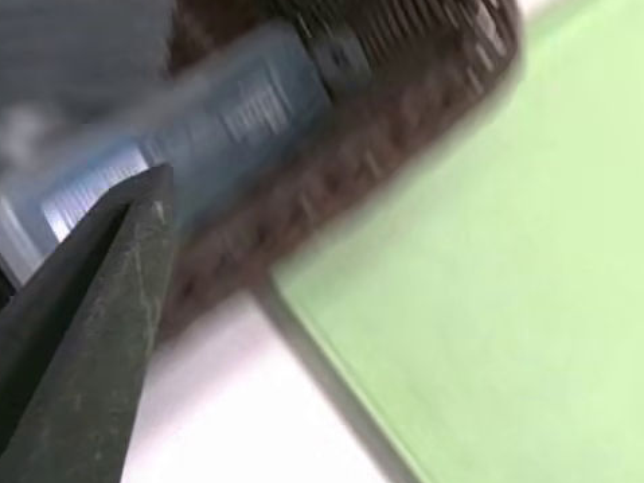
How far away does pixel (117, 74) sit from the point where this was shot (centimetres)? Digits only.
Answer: 24
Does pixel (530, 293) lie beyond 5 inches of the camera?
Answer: yes
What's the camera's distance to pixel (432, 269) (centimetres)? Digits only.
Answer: 32
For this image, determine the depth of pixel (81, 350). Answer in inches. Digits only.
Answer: 4
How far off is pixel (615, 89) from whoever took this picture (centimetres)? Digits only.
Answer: 34
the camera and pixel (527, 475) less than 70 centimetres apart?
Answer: yes
